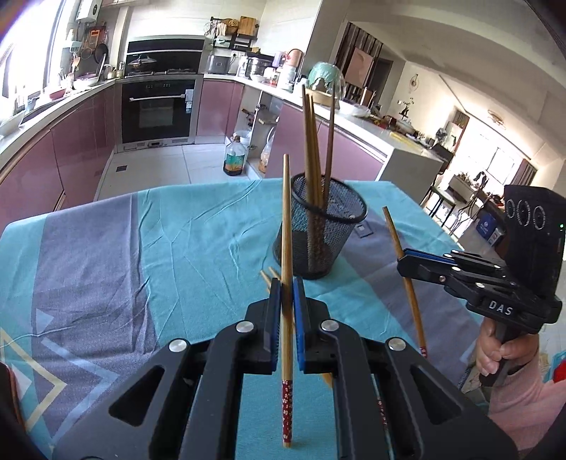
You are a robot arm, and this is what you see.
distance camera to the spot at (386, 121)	4.0 feet.
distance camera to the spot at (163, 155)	5.6 feet.
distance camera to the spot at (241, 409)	0.4 feet.
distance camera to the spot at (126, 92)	4.1 feet.
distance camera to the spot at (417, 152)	2.5 feet.
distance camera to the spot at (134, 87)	4.1 feet.
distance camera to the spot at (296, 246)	0.7 feet.
